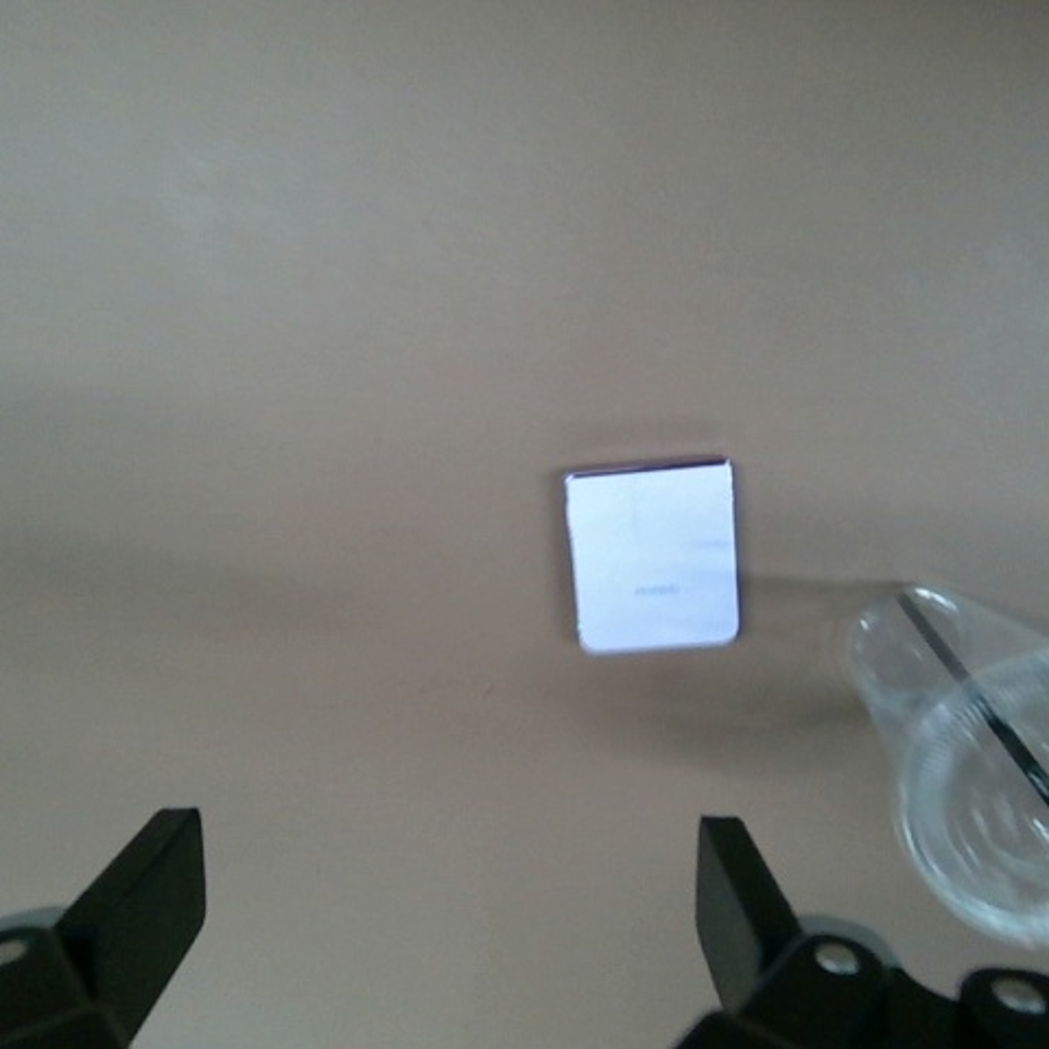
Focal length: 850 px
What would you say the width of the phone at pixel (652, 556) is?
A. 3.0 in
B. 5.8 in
A. 3.0 in
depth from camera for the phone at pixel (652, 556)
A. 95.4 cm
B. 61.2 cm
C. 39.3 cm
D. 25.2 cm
C. 39.3 cm
